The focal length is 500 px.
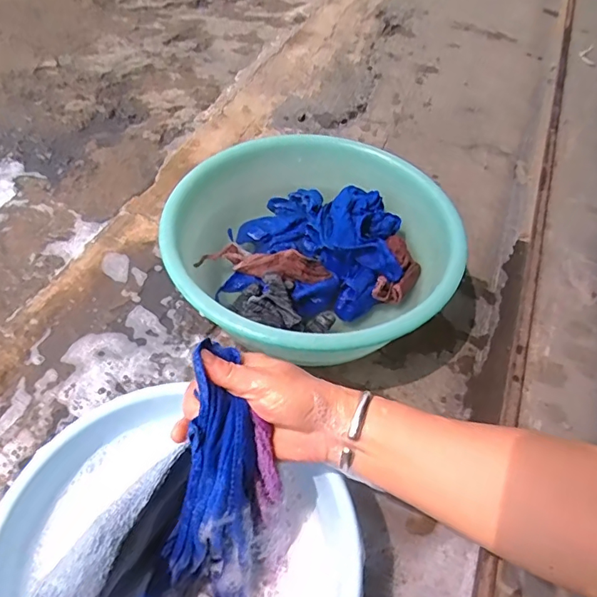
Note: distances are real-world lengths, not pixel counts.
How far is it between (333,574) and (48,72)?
1103mm

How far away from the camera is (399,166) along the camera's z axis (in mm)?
670

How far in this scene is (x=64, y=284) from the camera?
0.66 meters

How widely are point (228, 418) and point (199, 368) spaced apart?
0.04 meters

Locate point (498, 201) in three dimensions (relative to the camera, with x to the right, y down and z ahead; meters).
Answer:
(0.328, -0.159, 0.817)

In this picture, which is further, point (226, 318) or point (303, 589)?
point (226, 318)

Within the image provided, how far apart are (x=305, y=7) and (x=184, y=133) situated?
61.0 cm

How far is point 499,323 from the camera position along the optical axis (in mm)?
679

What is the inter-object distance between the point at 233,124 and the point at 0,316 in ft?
1.69

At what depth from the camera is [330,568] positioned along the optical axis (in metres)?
0.41

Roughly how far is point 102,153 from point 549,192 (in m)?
0.77

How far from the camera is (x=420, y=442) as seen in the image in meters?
0.35

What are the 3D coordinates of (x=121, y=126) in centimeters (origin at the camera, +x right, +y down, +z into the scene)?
(-33.4, -32.6, 94.3)

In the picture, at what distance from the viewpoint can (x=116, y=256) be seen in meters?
0.70

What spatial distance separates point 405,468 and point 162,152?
70.8 centimetres

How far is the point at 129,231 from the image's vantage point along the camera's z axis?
28.72 inches

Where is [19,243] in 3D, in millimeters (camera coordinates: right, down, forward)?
(-403, -80, 720)

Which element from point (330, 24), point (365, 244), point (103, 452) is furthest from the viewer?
point (330, 24)

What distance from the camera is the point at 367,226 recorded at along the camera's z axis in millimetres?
663

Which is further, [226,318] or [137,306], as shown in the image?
[137,306]

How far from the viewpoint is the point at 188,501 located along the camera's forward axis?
36.2 cm

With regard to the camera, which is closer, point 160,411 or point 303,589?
point 303,589

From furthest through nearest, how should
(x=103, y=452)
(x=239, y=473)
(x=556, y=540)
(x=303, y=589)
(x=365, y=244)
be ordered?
1. (x=365, y=244)
2. (x=103, y=452)
3. (x=303, y=589)
4. (x=239, y=473)
5. (x=556, y=540)
